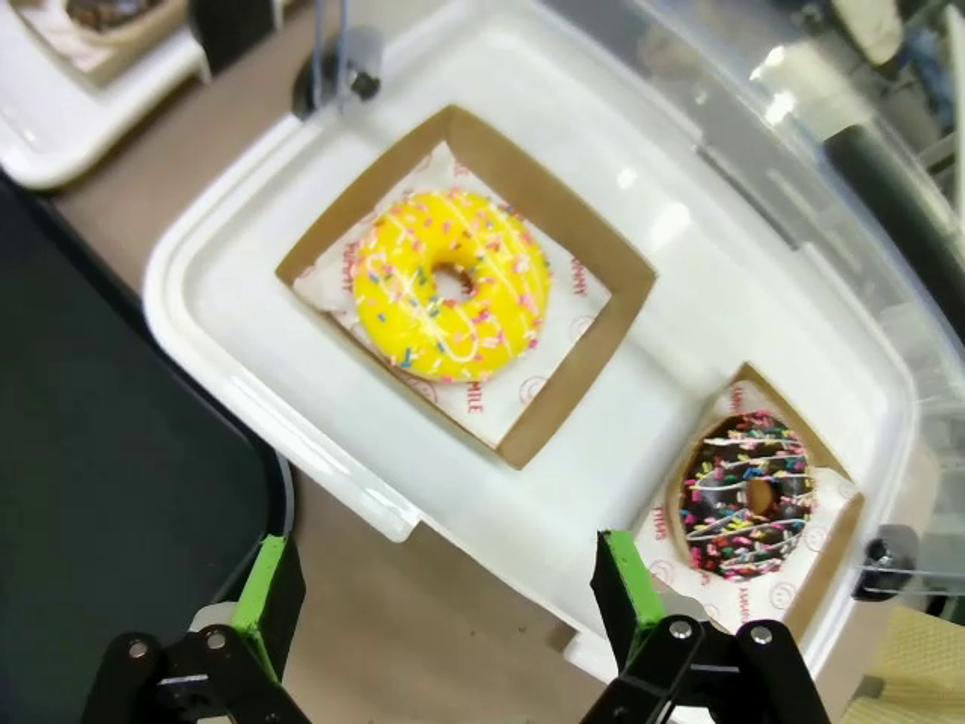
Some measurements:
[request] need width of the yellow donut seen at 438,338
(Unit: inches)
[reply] approx. 3.4 inches
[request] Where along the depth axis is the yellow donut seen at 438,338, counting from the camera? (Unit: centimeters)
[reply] approx. 23.4 centimeters
